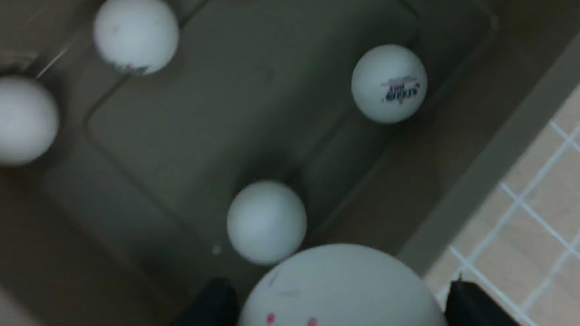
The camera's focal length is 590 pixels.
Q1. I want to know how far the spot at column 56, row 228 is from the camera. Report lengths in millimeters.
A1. 290

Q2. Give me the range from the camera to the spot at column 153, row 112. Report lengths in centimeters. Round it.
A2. 32

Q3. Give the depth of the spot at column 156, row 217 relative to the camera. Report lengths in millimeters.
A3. 309

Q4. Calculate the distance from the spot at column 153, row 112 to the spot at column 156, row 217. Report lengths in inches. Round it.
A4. 2

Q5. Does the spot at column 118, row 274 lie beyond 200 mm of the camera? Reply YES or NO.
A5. YES

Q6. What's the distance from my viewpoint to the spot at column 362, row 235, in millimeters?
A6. 287

